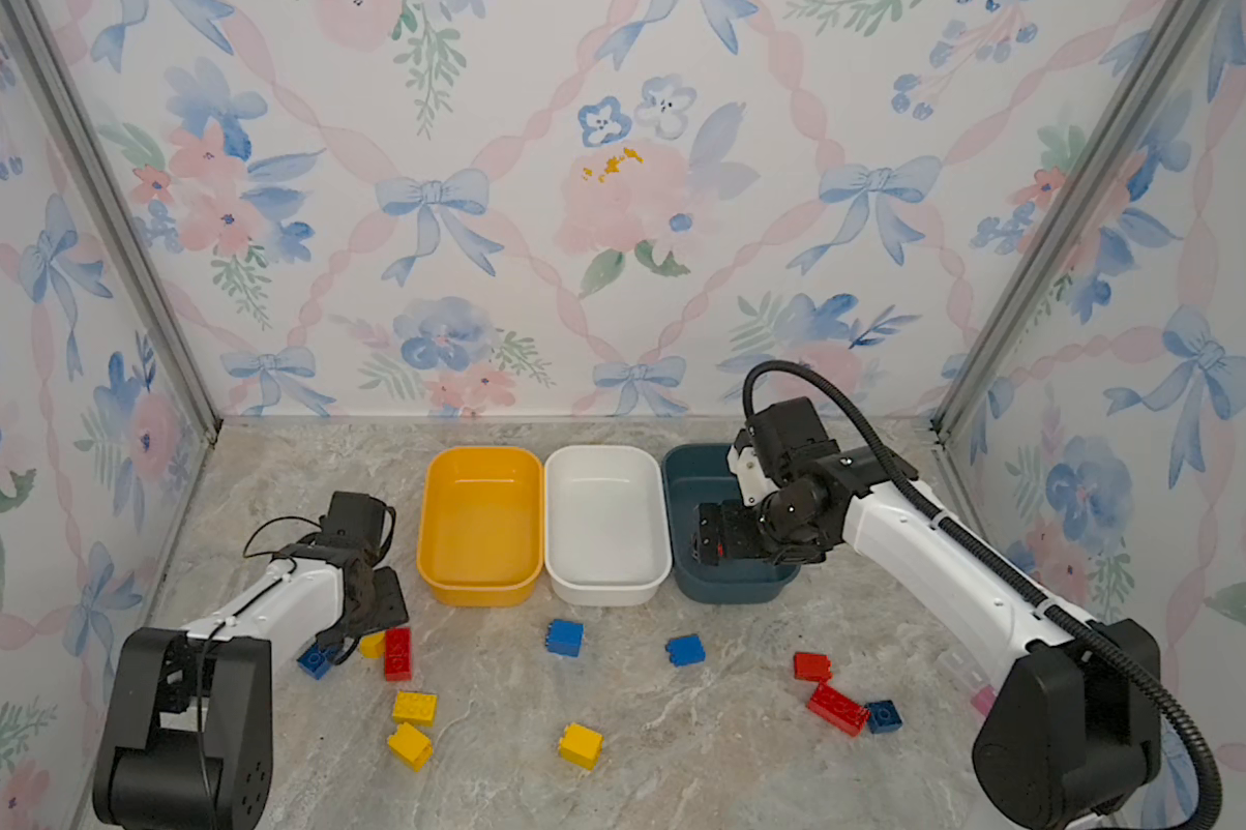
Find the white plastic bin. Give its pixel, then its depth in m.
(606, 541), 1.077 m
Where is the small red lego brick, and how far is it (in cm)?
(805, 667), 96.3 cm
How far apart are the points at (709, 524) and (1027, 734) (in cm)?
38.3
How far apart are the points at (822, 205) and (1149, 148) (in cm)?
34.6
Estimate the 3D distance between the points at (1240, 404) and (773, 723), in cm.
56.5
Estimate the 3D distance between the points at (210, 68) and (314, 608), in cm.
63.7
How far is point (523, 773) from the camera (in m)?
0.89
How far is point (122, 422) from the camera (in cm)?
102.4
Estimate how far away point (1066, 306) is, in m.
1.00
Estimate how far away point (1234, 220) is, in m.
0.80
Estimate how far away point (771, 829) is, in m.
0.85
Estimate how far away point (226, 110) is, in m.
0.90
